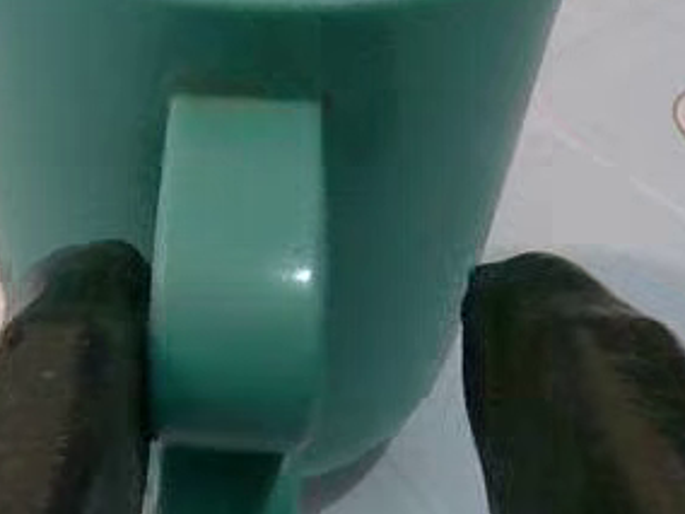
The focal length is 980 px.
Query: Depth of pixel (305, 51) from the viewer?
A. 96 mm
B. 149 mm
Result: A
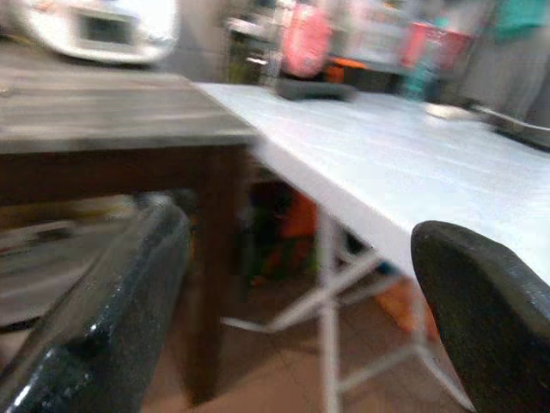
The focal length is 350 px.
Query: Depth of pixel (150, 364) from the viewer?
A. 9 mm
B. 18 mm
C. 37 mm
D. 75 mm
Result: D
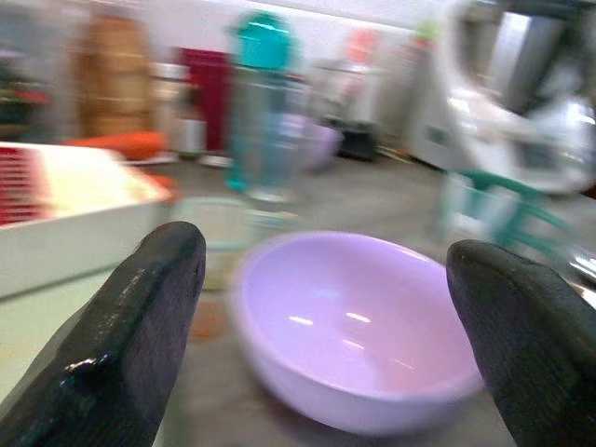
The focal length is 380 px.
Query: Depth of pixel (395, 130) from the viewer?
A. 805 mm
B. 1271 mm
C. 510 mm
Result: A
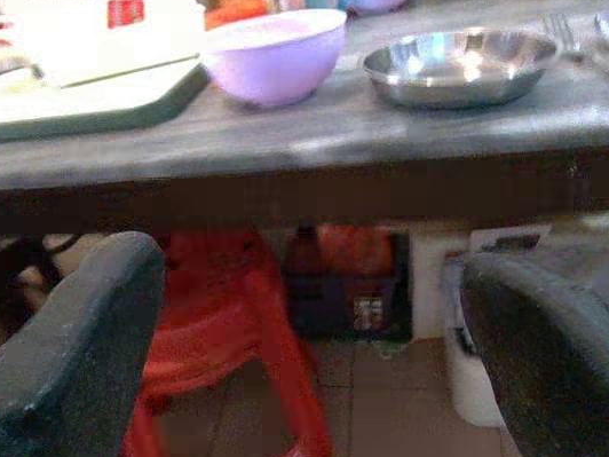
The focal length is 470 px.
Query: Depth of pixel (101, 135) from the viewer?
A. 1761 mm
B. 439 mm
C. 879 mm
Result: B
